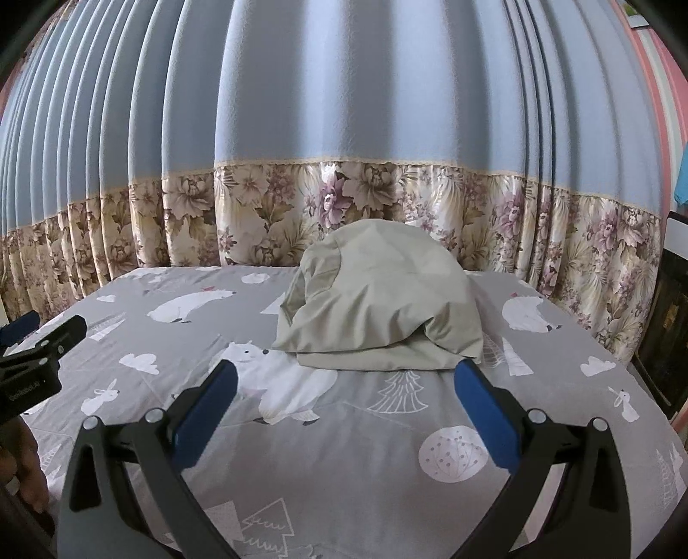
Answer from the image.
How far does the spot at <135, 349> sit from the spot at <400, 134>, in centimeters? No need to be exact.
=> About 69 cm, straight-line.
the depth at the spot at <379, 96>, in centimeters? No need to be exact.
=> Its depth is about 52 cm.
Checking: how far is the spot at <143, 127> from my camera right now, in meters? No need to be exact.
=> 0.48 m.
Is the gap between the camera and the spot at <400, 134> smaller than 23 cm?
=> No
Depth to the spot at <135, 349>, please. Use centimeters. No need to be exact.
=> Roughly 27 cm from the viewpoint.
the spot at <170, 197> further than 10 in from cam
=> Yes
